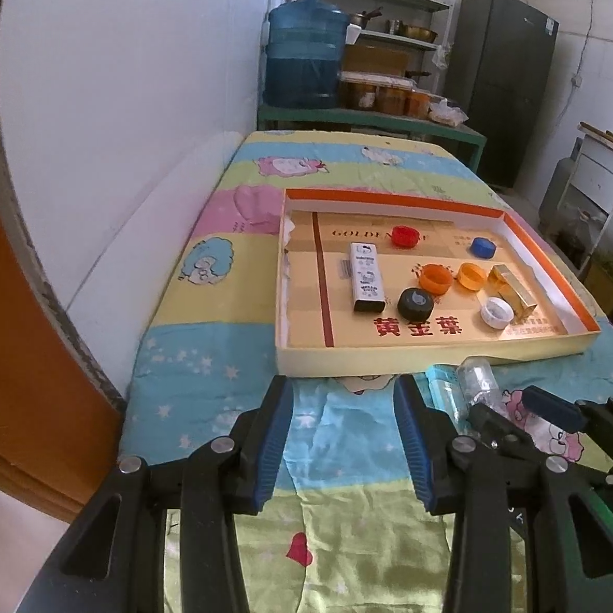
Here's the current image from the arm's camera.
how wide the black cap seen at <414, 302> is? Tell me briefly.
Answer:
Around 1.1 inches across.
